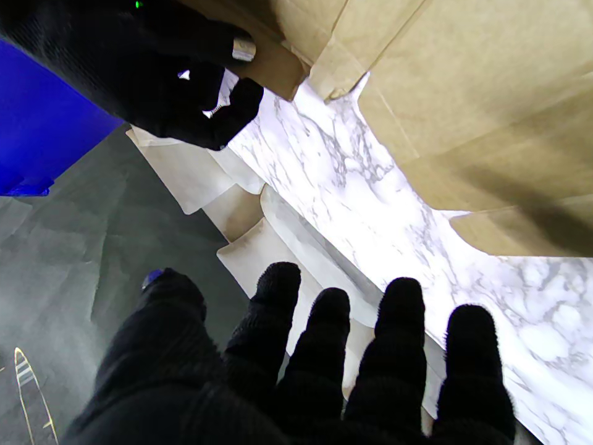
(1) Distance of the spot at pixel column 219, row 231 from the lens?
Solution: Approx. 80.8 centimetres
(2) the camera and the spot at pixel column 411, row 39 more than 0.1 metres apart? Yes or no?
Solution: Yes
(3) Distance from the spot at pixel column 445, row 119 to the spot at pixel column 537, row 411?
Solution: Approx. 31.3 centimetres
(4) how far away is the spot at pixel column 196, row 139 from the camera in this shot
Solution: Approx. 23.3 centimetres
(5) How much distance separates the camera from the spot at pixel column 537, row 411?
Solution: Approx. 31.4 centimetres
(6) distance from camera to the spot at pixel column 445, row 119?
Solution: Approx. 16.8 centimetres
